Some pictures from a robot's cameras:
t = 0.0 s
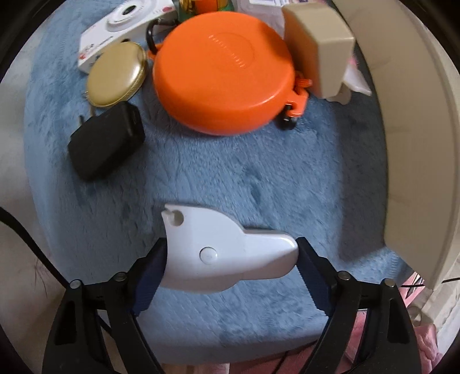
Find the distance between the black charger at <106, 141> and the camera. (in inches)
3.0
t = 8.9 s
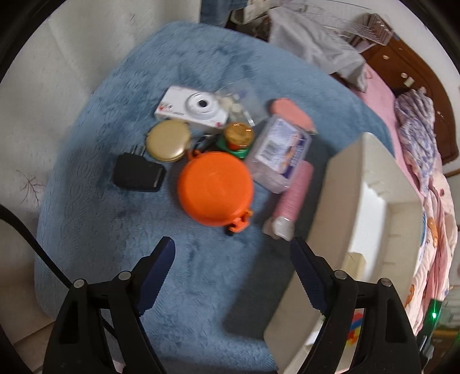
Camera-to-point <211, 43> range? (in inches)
10.0
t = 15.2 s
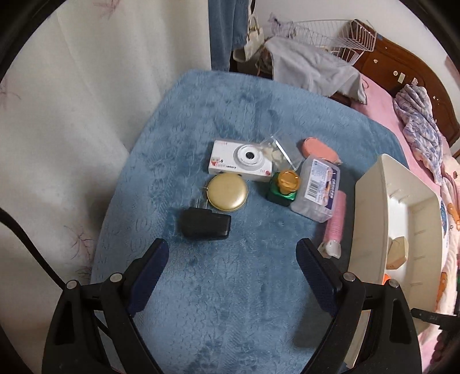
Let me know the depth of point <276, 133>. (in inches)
11.8
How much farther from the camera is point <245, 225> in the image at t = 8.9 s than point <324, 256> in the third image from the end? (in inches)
3.1
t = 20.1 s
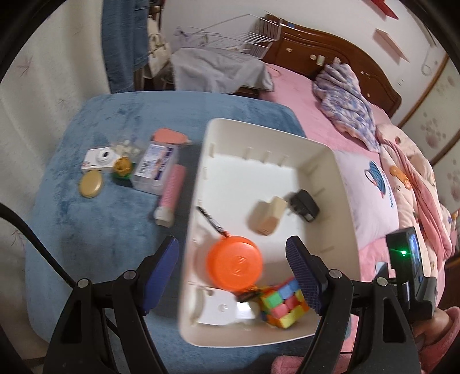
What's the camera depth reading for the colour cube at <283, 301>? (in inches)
7.4
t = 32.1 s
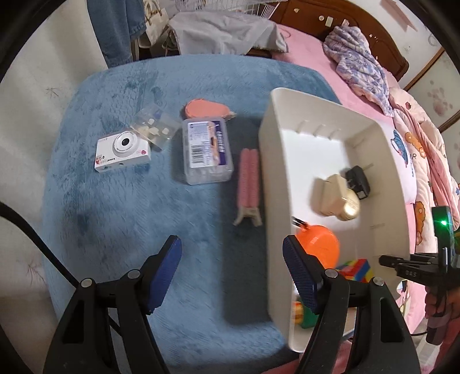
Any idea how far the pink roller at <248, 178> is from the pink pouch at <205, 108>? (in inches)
5.4
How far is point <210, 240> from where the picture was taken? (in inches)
8.5
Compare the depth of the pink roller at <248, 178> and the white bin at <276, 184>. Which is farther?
pink roller
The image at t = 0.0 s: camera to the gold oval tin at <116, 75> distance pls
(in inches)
3.0
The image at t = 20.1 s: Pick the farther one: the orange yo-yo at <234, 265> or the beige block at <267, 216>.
beige block
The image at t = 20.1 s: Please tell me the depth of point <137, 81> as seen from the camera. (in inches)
27.1
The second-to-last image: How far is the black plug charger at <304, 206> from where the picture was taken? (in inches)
11.9
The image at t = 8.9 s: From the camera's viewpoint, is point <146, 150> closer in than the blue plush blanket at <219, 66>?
yes
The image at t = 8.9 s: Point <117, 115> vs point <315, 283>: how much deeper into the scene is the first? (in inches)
5.0
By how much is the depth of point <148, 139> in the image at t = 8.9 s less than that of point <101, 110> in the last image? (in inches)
2.2
